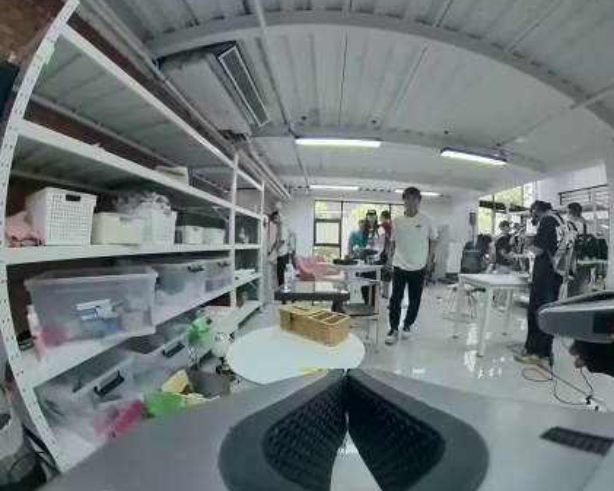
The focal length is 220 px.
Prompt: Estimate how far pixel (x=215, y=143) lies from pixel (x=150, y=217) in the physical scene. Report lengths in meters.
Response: Approx. 2.31 metres.

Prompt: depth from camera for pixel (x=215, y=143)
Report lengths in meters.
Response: Approx. 3.07 metres.

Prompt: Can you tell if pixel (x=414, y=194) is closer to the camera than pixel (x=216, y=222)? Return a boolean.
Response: True

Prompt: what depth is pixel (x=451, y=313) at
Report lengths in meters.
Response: Approx. 2.90 metres.

